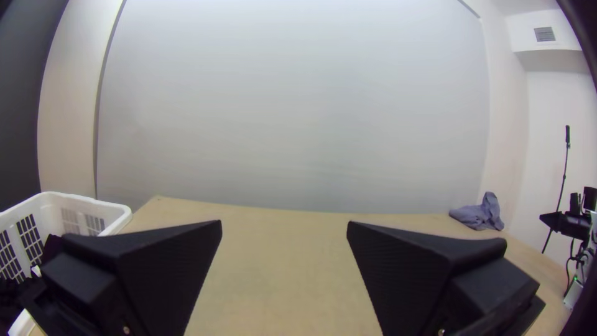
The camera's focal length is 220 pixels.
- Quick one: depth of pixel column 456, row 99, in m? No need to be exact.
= 0.70
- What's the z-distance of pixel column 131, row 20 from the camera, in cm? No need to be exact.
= 49
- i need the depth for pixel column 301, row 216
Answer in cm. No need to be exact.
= 46
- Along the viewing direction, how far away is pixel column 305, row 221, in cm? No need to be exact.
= 44
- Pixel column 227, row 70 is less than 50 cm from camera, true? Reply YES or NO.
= NO
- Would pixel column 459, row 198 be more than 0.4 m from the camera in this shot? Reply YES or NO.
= YES
